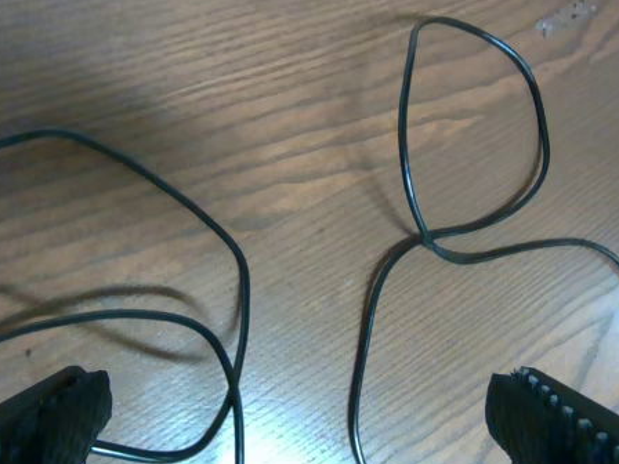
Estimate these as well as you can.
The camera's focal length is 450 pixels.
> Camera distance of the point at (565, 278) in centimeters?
Depth: 33.8 cm.
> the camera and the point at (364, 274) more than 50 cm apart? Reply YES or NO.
NO
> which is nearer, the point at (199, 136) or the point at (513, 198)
The point at (199, 136) sits closer.
